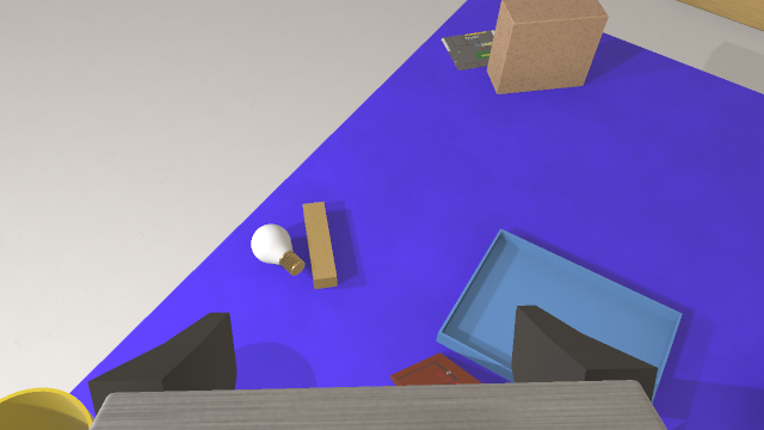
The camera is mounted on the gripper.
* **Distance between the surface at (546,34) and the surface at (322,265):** 295 mm
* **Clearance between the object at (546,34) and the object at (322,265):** 219 mm
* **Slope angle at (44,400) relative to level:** 90°
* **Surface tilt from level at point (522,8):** 0°
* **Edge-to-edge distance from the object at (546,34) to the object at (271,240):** 262 mm
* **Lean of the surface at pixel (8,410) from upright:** 0°
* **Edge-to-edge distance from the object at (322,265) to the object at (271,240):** 5 mm
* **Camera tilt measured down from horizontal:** 52°
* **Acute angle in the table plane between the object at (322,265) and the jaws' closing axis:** 81°
